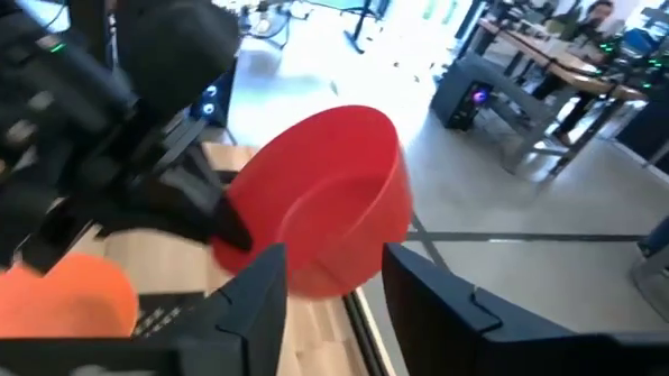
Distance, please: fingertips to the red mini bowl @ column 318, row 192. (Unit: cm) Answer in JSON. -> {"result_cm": 13.2}
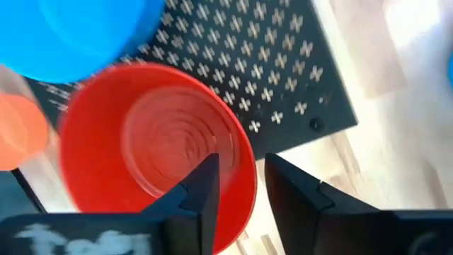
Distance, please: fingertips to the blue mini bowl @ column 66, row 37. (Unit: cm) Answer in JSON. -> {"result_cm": 15.4}
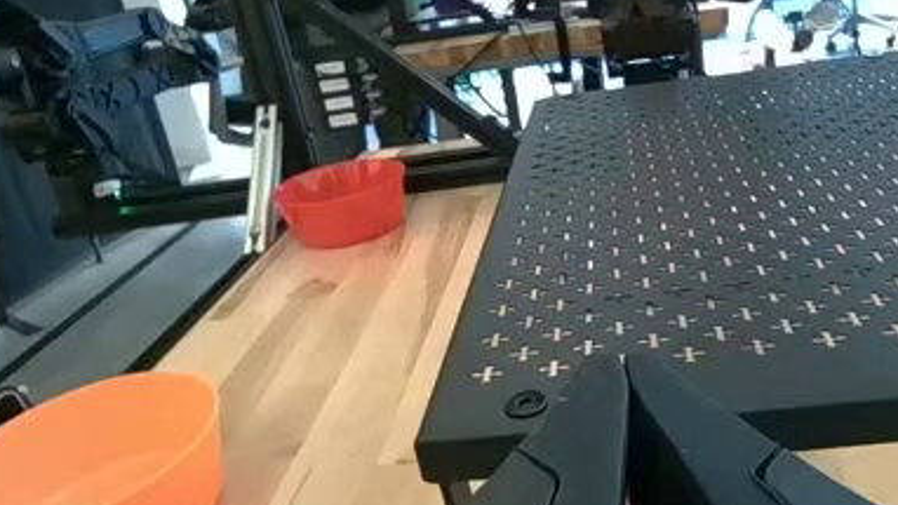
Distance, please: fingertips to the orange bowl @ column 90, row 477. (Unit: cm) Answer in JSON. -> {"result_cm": 38.9}
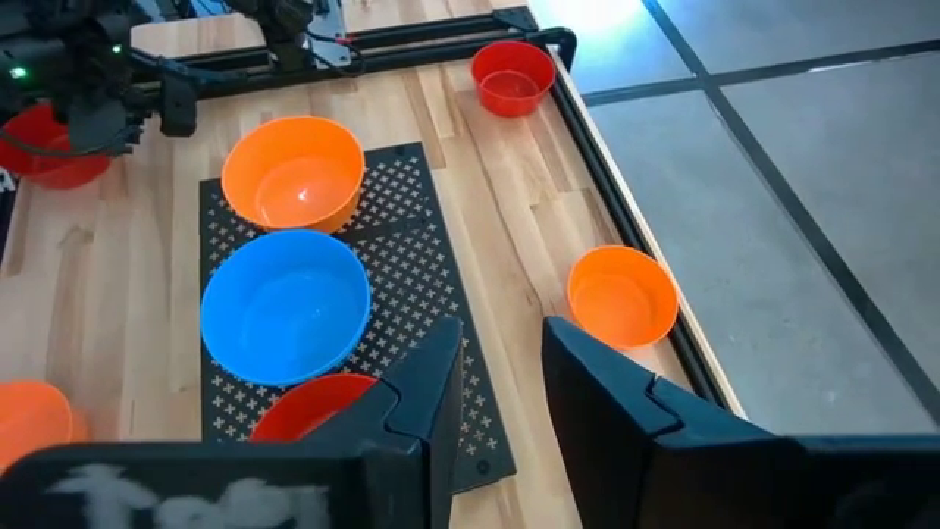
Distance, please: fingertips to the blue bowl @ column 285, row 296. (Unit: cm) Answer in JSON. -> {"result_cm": 31.8}
